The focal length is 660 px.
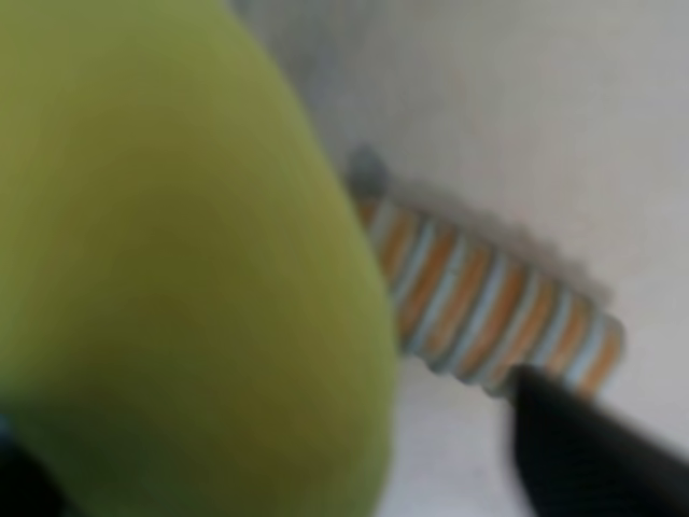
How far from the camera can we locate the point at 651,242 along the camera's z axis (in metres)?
0.303

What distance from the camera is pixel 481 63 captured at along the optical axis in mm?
290

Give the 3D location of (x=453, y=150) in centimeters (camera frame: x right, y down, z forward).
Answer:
(4.6, -5.5, 29.8)

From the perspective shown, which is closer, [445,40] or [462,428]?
[445,40]

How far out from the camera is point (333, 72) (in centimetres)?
29.4

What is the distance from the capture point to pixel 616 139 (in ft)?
0.964

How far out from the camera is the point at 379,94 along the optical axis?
0.967 feet

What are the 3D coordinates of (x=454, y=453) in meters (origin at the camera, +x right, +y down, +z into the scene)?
(0.051, 0.090, 0.328)

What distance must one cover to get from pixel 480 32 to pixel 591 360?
148mm

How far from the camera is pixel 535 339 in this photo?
0.277 metres

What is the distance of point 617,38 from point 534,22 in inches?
1.42

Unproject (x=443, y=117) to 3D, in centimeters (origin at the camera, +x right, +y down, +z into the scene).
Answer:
(4.1, -6.9, 29.6)

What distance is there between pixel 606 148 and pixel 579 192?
0.022 m

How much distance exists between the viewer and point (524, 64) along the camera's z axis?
289 millimetres

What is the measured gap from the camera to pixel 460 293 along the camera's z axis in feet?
0.907

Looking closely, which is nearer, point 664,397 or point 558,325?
point 558,325

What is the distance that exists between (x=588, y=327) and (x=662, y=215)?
0.066m

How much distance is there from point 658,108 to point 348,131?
135mm

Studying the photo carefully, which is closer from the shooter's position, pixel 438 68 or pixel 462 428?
pixel 438 68

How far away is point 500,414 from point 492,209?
10.0cm

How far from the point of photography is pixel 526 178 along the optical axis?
299 millimetres
